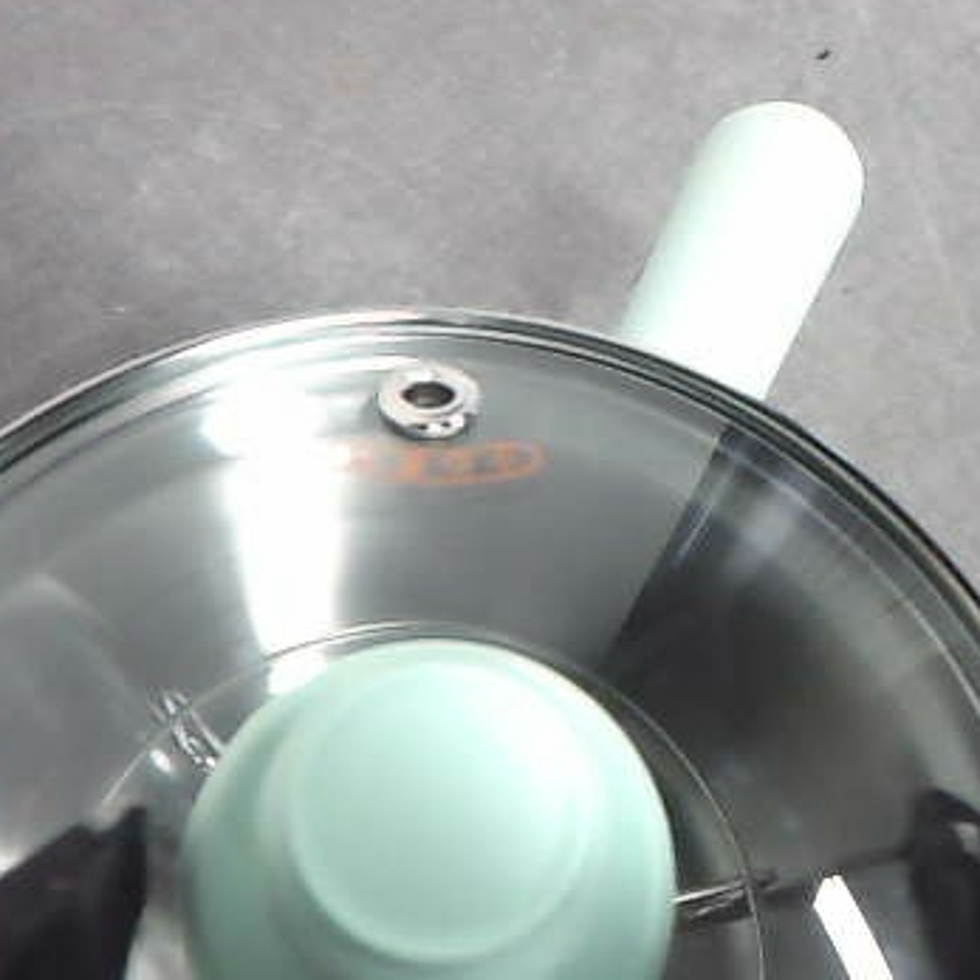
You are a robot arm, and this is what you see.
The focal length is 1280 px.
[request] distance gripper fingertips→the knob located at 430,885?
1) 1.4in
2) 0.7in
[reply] 2
